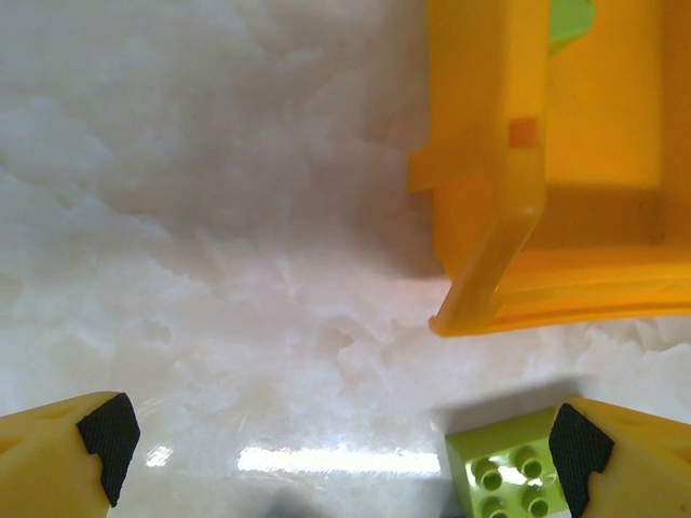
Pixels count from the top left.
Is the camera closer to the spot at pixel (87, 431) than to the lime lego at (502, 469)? Yes
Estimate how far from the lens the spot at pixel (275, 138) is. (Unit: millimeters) 158
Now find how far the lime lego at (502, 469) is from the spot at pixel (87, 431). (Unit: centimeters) 14.2
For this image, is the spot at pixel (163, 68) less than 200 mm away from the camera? Yes
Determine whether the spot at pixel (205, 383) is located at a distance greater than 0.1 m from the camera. Yes
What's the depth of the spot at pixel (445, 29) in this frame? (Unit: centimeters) 14.5
